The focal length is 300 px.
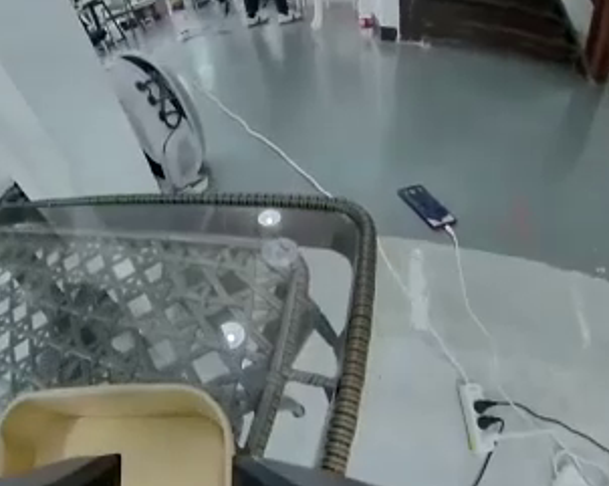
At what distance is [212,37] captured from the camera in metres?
2.59

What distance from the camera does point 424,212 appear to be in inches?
33.05

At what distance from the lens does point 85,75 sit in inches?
21.00

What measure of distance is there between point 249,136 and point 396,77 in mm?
829

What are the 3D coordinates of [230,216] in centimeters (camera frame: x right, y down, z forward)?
(-7.5, -2.9, 32.4)

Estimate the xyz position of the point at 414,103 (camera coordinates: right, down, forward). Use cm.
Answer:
(46.3, -55.9, 130.7)

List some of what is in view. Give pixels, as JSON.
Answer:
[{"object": "container", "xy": [115, 420]}]

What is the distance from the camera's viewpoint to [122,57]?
72.9cm

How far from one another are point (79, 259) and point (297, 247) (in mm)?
256

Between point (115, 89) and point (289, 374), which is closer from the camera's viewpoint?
point (289, 374)

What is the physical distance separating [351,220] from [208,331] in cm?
16.8

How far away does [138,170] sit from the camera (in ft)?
2.46

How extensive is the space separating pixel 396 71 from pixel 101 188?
59.37 inches

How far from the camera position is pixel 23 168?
505 millimetres

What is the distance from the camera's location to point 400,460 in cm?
68.5

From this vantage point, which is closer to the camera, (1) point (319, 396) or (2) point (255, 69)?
(1) point (319, 396)

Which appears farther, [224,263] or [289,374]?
[224,263]

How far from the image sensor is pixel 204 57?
82.13 inches
